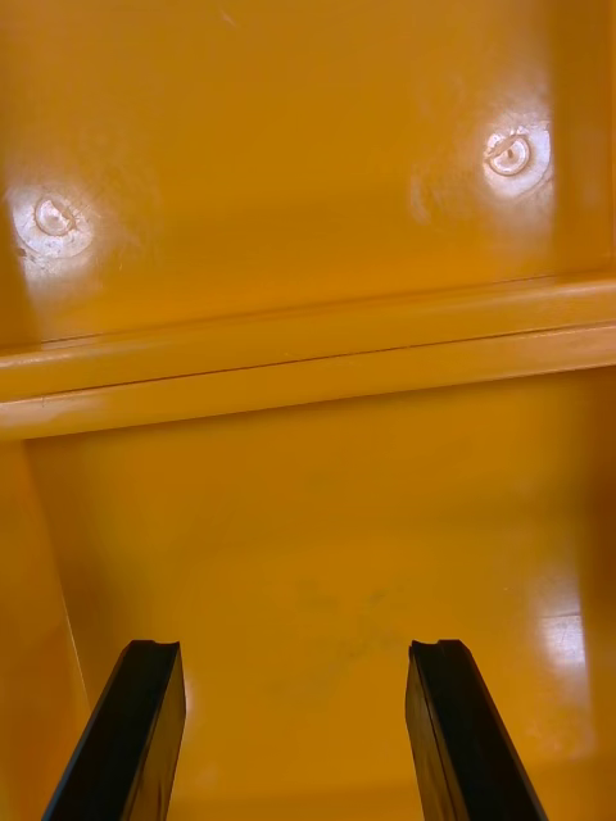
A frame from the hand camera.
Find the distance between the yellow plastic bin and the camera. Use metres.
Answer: approx. 0.235 meters
